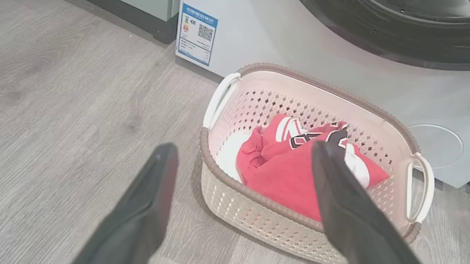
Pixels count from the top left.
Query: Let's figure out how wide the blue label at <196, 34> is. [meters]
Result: Approximately 0.071 meters
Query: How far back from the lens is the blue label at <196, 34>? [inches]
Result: Approximately 24.4 inches
